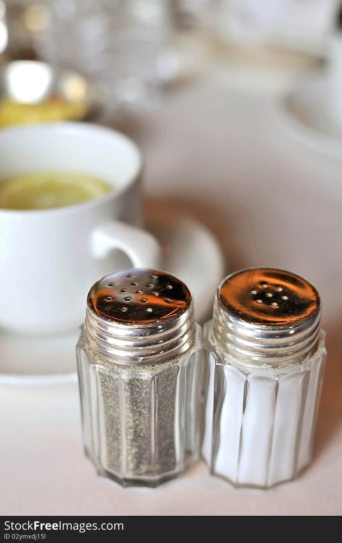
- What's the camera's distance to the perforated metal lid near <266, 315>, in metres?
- 0.312 metres
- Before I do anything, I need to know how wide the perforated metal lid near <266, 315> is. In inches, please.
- 1.4 inches
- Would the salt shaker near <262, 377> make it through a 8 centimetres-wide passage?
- Yes
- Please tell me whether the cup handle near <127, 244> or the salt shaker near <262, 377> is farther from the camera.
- The cup handle
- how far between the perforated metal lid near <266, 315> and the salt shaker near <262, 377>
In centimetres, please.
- 2.3 centimetres
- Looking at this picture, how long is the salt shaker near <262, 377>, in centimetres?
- 7.7 centimetres
